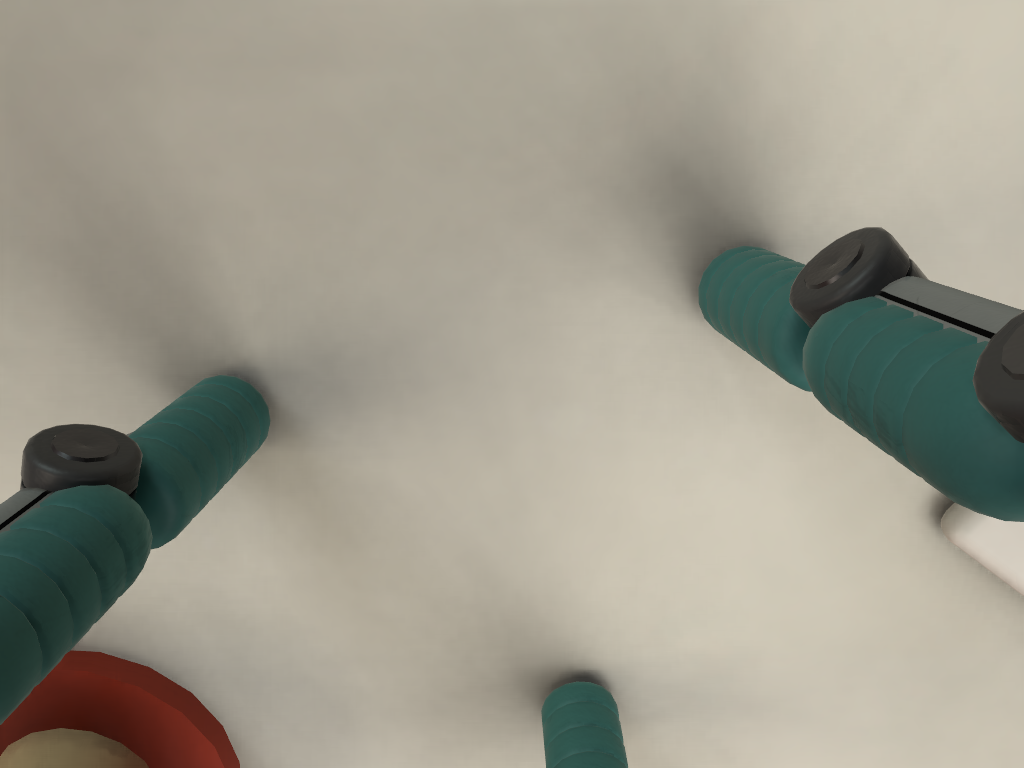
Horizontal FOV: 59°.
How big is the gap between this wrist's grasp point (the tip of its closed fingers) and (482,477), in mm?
9

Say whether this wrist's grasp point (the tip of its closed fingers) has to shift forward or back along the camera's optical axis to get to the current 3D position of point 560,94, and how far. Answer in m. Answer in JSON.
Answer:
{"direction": "back", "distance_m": 0.019}

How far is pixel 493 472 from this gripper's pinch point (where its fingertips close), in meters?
0.008

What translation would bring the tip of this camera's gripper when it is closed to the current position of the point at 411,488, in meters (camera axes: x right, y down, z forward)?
(-0.020, -0.001, 0.006)

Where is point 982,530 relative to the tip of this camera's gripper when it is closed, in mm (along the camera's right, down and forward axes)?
(87, 7, 2)

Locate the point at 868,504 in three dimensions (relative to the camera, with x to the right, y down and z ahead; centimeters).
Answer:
(6.9, 2.3, 17.4)

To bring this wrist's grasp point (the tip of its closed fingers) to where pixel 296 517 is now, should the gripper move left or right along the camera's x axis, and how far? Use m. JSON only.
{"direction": "left", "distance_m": 0.042}

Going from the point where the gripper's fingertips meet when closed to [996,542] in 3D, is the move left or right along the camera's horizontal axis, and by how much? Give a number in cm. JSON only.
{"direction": "right", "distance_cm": 9.0}

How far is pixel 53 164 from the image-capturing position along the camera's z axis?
0.490ft

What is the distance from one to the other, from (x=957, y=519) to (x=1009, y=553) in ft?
0.04

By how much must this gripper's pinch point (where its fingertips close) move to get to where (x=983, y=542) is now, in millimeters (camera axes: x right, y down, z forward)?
(87, 9, 2)

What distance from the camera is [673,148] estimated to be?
150 millimetres

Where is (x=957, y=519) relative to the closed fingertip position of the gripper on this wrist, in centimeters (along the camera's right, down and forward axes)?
(8.3, 0.5, 0.3)

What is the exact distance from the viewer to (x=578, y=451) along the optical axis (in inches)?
6.67

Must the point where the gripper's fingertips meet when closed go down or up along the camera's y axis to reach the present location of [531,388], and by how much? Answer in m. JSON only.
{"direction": "up", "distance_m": 0.020}

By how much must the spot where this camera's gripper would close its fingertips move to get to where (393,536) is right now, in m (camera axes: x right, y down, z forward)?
(-0.024, 0.009, 0.010)

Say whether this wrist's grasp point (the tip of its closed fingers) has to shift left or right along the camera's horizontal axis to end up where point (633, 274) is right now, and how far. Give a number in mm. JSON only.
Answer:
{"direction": "right", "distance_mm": 20}

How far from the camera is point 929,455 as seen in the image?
0.08 m
